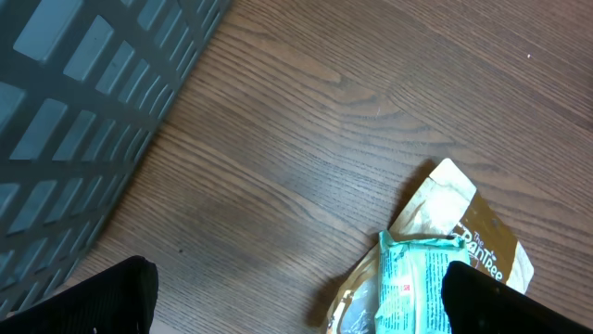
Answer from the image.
### How far forward must the end effector still travel before its fingertips draw level with the teal packet? (Unit: cm)
12.0 cm

### I need to line up with the teal packet. How far sideways? (Unit: cm)
Right: 9.8 cm

